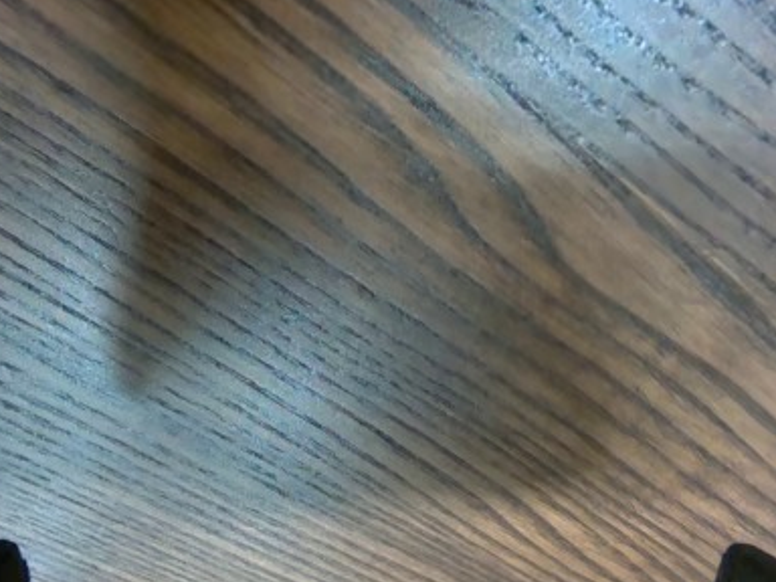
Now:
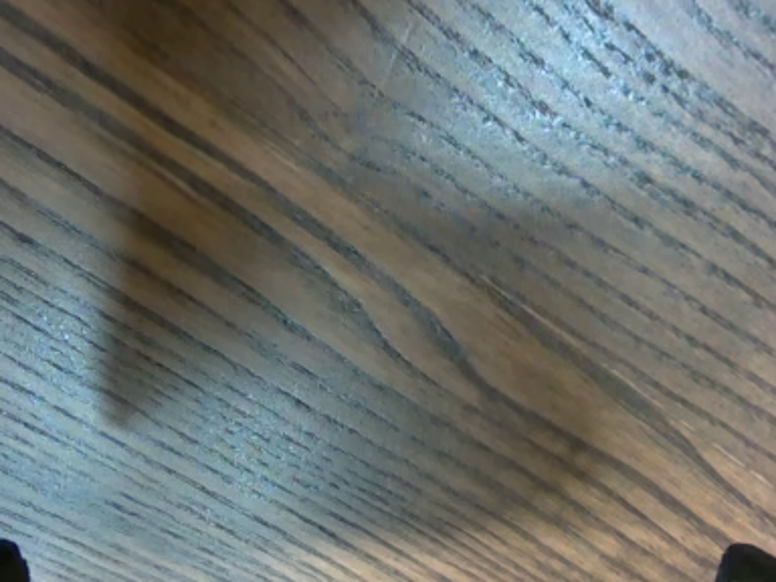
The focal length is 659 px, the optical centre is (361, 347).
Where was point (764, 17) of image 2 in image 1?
out of view
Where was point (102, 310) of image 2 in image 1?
[148, 174]
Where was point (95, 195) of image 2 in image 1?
[143, 32]
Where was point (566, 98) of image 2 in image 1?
out of view
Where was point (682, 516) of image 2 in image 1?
[771, 430]
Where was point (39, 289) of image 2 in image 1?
[78, 149]
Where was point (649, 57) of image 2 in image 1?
out of view
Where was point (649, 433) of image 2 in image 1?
[747, 334]
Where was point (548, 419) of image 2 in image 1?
[636, 314]
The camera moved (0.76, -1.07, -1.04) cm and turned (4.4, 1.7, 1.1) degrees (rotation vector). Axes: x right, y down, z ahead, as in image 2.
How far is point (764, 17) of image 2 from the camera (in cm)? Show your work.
Match in image 1: out of view, so can't triangulate
Depth by eye ≈ 8.7 cm
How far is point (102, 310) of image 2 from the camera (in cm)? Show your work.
Match in image 1: (148, 174)
Lens distortion: small
With the camera's turn undone = (148, 174) rotated by (-4.4, -1.7, -1.1) degrees = (127, 230)
Disparity in y = 230 − 310 = -80 px
Pixels from centre = 230 − 347 = -117 px
Depth = (focal length × move down − pixels from centre × move ahead) / disparity = (659 × (-1.07) − (-117) × (-1.04)) / (-80) = (-705.13 − 121.68) / (-80) = -826.81 / (-80) = 10.3 cm
